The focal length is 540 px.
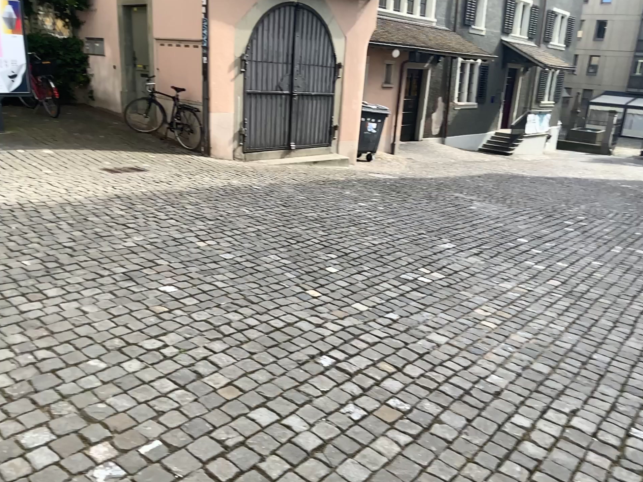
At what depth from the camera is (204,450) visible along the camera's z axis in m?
1.99

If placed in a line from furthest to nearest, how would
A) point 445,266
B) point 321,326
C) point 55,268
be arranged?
point 445,266
point 55,268
point 321,326

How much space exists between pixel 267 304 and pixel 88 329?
107 centimetres

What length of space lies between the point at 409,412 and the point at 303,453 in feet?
1.90

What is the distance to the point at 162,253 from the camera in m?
4.04

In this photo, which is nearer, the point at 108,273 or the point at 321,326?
the point at 321,326

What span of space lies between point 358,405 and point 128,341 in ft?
3.90

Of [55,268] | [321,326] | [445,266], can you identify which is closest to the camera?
[321,326]

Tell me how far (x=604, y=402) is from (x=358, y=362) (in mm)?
1248

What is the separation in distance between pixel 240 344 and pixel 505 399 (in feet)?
4.43

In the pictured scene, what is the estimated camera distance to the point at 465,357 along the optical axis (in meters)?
3.00

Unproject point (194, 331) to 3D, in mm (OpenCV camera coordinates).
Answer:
(-679, 487, 2874)

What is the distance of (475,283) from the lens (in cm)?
433

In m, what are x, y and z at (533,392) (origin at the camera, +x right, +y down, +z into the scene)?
(1.07, 0.76, 2.72)

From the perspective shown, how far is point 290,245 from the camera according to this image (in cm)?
470

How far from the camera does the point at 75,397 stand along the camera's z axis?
86.9 inches

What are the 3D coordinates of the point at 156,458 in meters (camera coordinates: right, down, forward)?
(-0.59, 0.78, 1.92)

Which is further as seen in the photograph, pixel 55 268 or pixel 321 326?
pixel 55 268

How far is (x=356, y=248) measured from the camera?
4.91m

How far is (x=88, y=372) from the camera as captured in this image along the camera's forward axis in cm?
239

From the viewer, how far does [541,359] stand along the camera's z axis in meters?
3.11

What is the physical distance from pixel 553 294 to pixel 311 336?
2338mm

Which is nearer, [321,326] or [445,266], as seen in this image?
[321,326]
